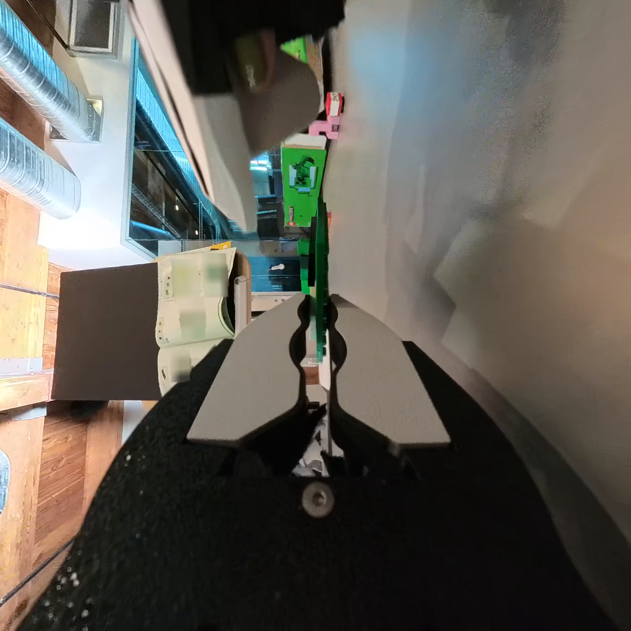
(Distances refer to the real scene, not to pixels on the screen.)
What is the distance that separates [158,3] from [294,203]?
0.532 meters

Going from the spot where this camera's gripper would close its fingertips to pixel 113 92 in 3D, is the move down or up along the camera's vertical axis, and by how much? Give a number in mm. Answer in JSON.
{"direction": "up", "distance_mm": 2335}

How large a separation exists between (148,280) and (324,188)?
411 mm

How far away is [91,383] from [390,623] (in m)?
0.724

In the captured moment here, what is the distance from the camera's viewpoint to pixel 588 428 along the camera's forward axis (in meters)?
0.064

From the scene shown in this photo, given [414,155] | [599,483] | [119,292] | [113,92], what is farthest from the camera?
[113,92]

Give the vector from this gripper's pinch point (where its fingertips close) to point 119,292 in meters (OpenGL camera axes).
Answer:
(-0.426, 0.040, -0.430)

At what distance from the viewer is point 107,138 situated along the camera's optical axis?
2722 millimetres

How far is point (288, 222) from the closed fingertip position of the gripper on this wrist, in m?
0.567

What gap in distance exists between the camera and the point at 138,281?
567mm

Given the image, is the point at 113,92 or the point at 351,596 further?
the point at 113,92

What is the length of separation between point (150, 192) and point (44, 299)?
8.839ft

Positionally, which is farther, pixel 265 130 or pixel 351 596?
pixel 265 130

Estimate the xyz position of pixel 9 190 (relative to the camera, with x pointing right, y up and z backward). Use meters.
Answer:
(-2.444, 0.997, -2.111)

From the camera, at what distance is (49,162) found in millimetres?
2292

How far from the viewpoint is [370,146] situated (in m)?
0.224

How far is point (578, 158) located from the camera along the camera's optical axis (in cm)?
6.5

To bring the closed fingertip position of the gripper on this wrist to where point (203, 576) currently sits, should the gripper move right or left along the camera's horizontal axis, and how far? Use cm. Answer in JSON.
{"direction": "left", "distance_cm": 1.8}

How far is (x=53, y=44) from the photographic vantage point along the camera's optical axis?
2.758 meters

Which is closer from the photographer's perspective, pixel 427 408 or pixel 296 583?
pixel 296 583

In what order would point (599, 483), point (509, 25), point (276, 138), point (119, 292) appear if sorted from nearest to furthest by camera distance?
1. point (599, 483)
2. point (509, 25)
3. point (276, 138)
4. point (119, 292)

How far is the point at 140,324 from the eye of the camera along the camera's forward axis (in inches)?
21.81

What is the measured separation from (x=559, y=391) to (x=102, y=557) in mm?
106

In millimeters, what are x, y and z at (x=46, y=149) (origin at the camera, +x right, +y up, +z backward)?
(-2675, 1652, -2633)

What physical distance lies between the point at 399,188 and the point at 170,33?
0.132 m

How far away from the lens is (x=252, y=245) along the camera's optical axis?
4387 millimetres

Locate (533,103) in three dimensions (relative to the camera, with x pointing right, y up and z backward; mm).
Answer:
(63, 61, -76)
